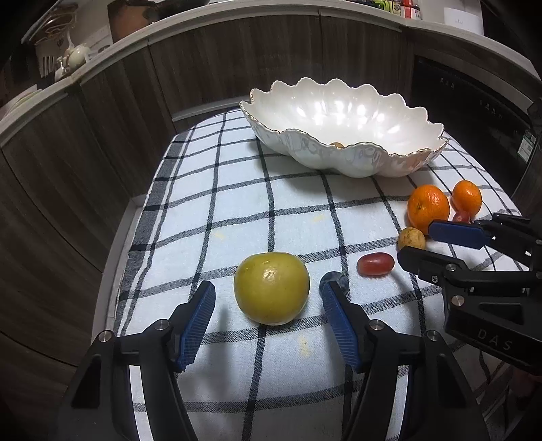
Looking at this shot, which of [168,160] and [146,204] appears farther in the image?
[168,160]

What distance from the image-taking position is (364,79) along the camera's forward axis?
581mm

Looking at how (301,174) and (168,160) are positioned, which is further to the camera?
(168,160)

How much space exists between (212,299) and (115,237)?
91.2 cm

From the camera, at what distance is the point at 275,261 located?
115 millimetres

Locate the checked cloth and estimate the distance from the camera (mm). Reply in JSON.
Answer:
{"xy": [288, 210], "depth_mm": 195}

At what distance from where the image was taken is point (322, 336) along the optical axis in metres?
0.121

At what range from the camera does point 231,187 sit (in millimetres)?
224

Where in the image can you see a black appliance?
[474,119]

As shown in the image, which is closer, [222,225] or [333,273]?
[333,273]

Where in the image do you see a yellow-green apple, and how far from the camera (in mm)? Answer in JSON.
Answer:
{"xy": [271, 288], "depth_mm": 107}

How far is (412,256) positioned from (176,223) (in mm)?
207

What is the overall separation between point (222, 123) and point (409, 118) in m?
0.327

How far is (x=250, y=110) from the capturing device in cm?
23.5

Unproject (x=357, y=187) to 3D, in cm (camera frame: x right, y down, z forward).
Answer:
(9.7, -4.8, 20.9)

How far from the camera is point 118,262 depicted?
0.753m

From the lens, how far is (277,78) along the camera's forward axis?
1.921 feet

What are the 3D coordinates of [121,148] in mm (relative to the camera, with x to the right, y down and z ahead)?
(-625, -351, 678)

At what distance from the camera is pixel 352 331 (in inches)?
2.84

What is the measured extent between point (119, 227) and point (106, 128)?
45.2 cm
